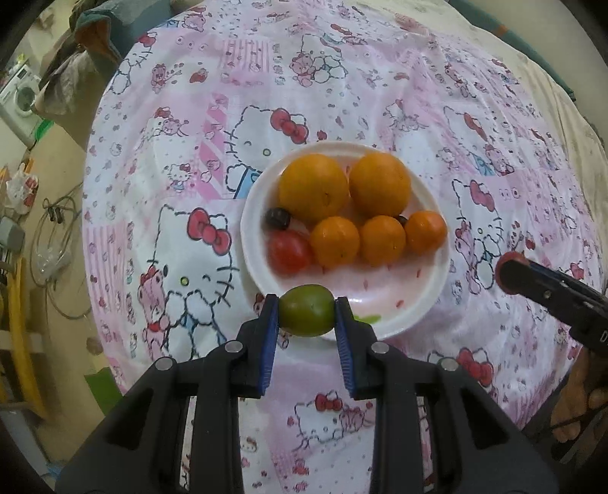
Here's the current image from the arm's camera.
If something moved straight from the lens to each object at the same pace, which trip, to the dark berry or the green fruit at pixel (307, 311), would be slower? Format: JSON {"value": "the dark berry"}
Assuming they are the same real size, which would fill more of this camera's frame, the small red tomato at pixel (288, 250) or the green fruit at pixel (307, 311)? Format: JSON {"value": "the green fruit"}
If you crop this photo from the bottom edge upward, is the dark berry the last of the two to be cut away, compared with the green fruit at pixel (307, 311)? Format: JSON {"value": "yes"}
